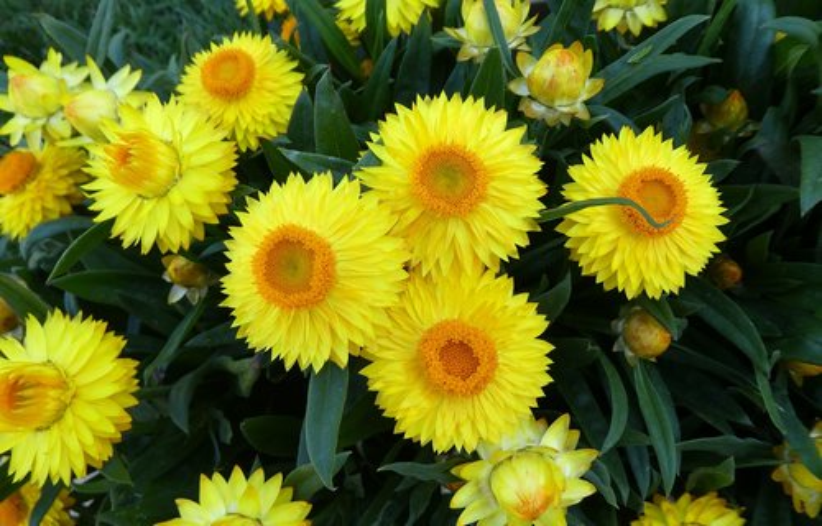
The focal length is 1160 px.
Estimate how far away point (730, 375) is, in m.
0.37
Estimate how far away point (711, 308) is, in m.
0.36
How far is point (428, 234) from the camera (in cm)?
31.8
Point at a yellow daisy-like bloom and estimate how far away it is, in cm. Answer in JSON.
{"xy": [313, 270], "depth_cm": 30.8}
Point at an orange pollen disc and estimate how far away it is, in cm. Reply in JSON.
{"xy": [295, 267], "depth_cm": 30.6}
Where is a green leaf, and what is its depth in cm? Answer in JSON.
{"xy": [324, 418], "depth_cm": 31.3}
